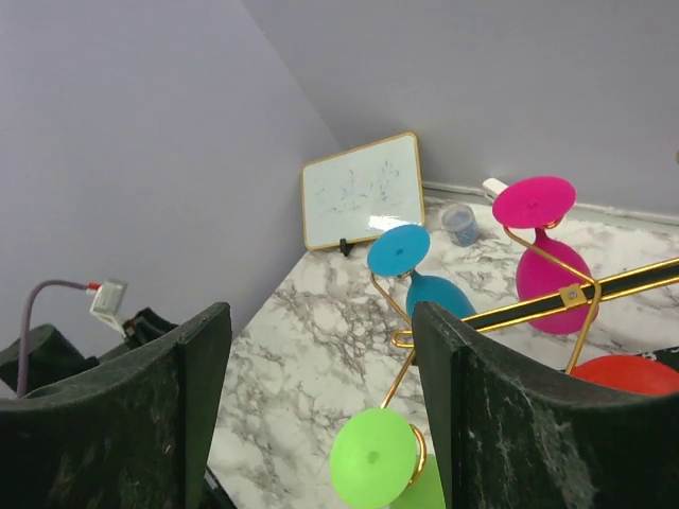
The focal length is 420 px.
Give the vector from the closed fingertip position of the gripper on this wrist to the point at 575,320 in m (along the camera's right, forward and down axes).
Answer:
(0.263, 0.303, 0.052)

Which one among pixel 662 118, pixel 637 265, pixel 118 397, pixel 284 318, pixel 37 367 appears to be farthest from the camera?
pixel 284 318

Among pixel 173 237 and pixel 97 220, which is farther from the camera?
pixel 173 237

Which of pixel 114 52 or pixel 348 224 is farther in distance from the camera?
pixel 348 224

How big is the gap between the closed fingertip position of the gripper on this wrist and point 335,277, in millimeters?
768

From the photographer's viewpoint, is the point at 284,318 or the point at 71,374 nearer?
the point at 71,374

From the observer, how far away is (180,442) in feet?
0.324

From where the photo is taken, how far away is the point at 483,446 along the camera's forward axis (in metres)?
0.083

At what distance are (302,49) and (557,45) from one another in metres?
0.508

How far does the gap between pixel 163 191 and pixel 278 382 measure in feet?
1.435

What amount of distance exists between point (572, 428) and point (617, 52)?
60.7 centimetres

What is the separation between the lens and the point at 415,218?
84.8cm

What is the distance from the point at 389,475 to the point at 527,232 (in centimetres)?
56.4

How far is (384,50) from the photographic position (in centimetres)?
72.7

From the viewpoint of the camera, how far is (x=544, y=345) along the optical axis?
1.951 feet

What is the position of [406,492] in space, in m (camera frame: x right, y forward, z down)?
(0.054, 0.340, 0.194)

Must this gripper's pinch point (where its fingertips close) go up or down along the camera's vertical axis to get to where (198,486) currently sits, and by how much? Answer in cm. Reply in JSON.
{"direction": "down", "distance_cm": 4.4}

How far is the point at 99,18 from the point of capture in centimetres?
69.6

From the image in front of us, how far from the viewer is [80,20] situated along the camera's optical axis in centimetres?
68.0

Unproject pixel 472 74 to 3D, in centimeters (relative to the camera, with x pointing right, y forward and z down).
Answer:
(20.8, 65.7, -28.8)

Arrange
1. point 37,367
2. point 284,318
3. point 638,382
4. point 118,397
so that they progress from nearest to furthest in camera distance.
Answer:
point 118,397 < point 638,382 < point 37,367 < point 284,318

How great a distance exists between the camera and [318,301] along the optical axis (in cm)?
89.4

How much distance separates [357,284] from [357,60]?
0.438 metres

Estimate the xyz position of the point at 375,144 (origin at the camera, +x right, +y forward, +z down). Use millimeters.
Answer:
(73, 913, -244)

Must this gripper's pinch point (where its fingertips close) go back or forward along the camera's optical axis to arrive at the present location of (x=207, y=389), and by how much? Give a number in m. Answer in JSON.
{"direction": "back", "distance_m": 0.031}

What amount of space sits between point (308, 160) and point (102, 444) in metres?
1.000

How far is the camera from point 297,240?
3.467 ft
